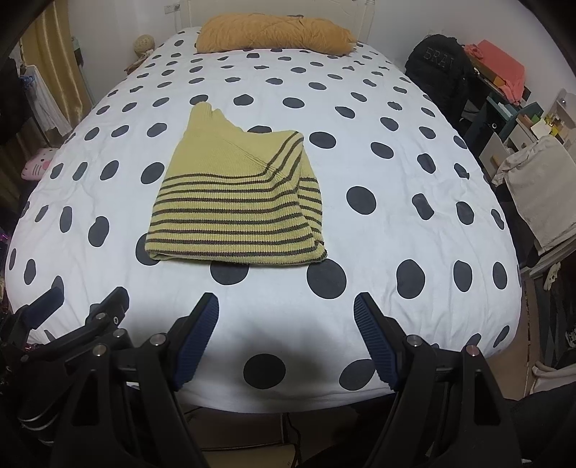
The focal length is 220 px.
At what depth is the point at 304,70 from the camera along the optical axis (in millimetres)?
717

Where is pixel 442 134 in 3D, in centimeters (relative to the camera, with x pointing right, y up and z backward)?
(53.9, 35.4, -56.1)

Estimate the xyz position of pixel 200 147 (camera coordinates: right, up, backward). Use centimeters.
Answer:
(-16.1, 17.0, -37.3)

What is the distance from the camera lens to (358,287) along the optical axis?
1.075 feet

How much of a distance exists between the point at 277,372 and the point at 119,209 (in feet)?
1.39

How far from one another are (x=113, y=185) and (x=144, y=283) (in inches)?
10.53

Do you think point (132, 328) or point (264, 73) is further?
point (264, 73)

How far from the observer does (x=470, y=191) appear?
0.45 m

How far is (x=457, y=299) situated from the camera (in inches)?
12.55

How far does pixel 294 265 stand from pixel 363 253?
0.391ft

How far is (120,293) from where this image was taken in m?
0.13

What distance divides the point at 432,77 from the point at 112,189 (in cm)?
192.0

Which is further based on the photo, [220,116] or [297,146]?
[220,116]

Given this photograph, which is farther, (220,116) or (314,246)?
(220,116)

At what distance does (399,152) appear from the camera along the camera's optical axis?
495mm

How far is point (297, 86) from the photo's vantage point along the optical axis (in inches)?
24.27

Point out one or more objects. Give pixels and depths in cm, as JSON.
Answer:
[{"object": "dotted bed", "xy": [396, 230], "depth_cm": 37.9}, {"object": "striped sweater", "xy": [236, 201], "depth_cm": 32.5}]

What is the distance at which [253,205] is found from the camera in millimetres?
326
